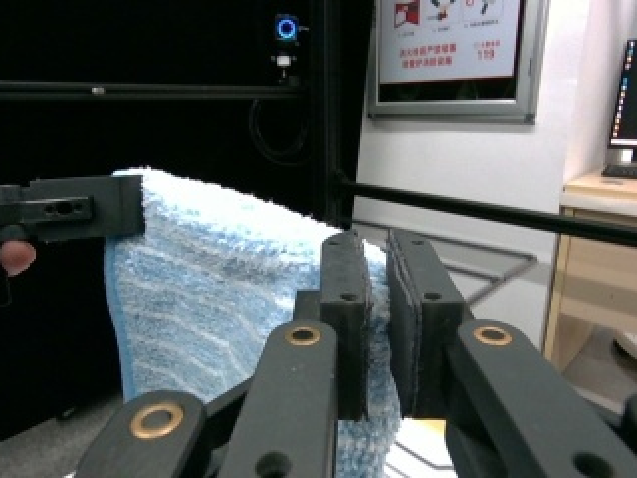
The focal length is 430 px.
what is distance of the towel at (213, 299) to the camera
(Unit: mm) ~149 mm
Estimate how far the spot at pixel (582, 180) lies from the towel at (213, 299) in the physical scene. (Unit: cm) ~143.0 cm
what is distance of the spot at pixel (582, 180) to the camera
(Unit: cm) ~128.6 cm
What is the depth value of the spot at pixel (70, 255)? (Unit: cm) ~124.0 cm
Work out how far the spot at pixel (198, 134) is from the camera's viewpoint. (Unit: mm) ~1355 mm
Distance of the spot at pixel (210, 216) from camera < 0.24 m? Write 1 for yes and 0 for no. 1
